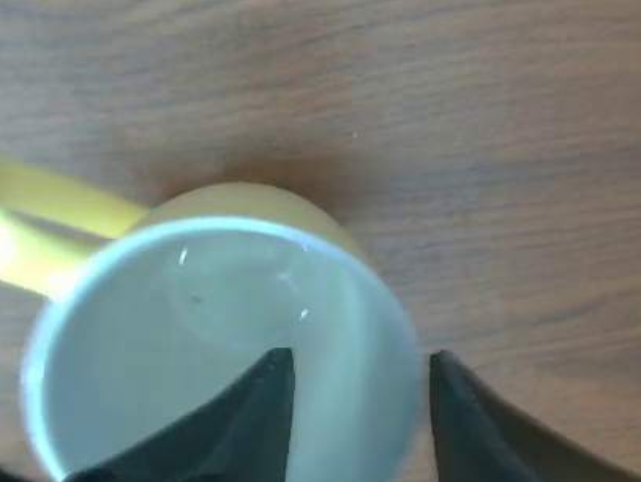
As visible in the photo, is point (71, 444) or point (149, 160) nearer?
point (71, 444)

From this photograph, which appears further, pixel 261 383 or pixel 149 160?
pixel 149 160

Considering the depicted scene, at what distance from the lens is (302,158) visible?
0.221m

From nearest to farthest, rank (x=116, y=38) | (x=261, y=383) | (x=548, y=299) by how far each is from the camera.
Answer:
(x=261, y=383)
(x=116, y=38)
(x=548, y=299)

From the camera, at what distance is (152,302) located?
0.186m

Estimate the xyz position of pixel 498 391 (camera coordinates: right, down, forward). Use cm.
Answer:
(7.3, 6.2, 24.8)

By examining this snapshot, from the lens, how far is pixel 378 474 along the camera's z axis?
142mm

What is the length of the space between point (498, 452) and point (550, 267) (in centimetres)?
16.8

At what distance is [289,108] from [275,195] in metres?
0.039

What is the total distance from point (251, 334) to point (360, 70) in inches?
3.83

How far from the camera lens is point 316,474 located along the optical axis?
155 millimetres

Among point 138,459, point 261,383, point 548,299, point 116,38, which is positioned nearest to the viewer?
point 138,459

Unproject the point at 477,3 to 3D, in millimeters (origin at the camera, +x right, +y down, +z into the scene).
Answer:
(53, -80, 211)

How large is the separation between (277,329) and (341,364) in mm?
40

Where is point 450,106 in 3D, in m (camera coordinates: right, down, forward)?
(0.046, -0.047, 0.219)

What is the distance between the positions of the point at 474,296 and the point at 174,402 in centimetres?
12.0

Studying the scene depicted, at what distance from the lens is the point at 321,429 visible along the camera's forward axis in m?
0.170

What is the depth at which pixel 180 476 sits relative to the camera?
7.6cm

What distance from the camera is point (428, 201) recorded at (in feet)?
0.744

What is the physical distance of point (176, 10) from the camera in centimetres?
20.8

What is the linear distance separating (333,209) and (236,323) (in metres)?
0.053

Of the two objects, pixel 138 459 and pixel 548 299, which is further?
pixel 548 299

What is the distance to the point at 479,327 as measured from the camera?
0.240 meters
